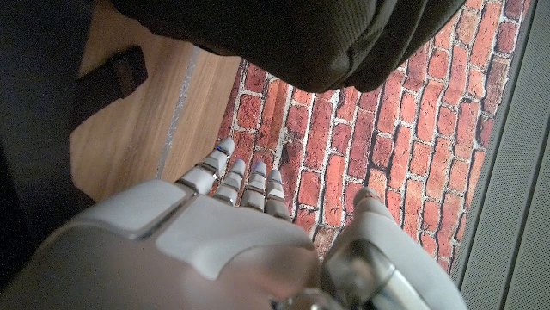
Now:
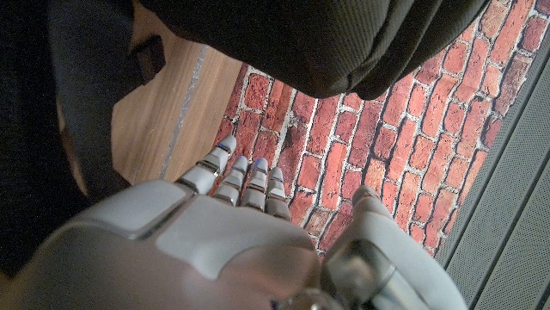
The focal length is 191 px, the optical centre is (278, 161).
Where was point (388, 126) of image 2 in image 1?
[383, 134]
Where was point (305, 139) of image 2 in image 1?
[302, 154]
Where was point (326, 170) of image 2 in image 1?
[327, 184]
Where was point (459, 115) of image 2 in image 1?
[451, 118]
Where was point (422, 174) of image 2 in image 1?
[424, 180]
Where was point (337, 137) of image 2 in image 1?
[334, 150]
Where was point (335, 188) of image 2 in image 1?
[338, 202]
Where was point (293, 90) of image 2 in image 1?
[285, 107]
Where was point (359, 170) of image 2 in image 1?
[360, 181]
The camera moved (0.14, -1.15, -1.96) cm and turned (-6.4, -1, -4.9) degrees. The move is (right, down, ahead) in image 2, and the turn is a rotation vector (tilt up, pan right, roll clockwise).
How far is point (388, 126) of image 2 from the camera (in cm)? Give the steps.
Same point in image 1: (383, 134)
Lens distortion: small
Without the rotation = (383, 134) rotated by (6.4, 1, 4.9) degrees = (392, 121)
Parallax in y = 121 - 126 = -5 px, too small to triangulate
Estimated depth: about 59.1 cm
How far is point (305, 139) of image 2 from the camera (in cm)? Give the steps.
Same point in image 1: (302, 154)
Lens distortion: small
Without the rotation = (302, 154) rotated by (6.4, 1, 4.9) degrees = (307, 135)
Parallax in y = 135 - 139 = -4 px, too small to triangulate
Estimated depth: about 54.6 cm
